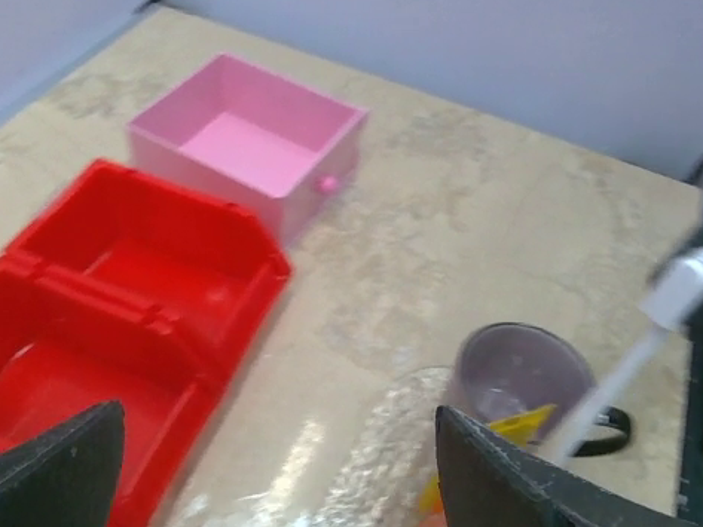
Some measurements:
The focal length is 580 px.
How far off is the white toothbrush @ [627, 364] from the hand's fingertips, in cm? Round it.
approx. 17 centimetres

